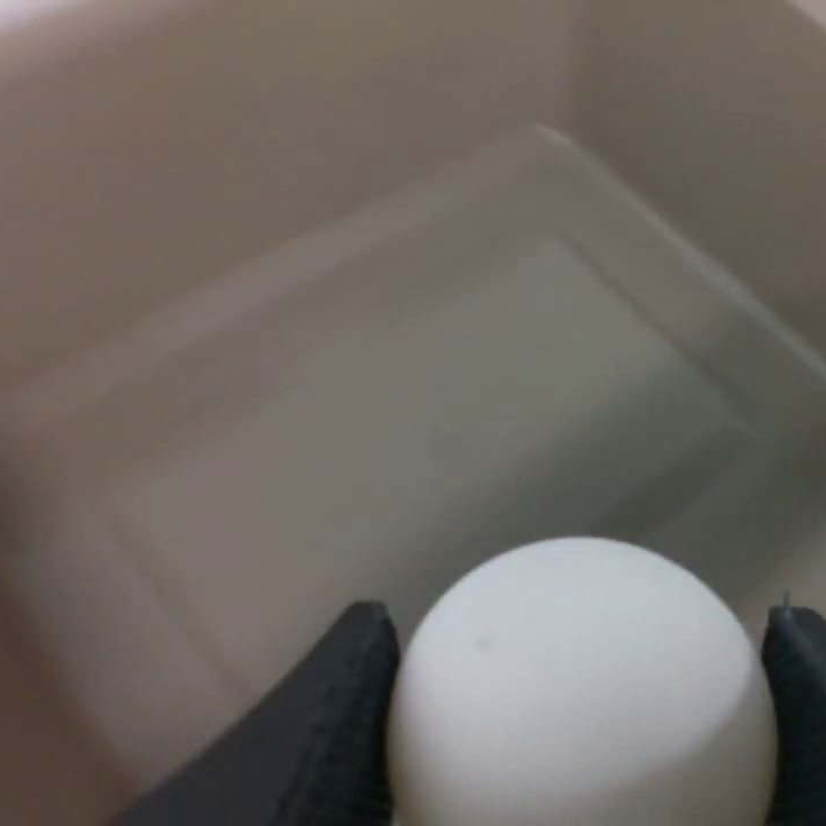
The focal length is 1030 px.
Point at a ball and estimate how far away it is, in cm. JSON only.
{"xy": [582, 701], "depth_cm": 9.7}
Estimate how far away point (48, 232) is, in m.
0.270
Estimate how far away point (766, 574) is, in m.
0.301
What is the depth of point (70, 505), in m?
0.284
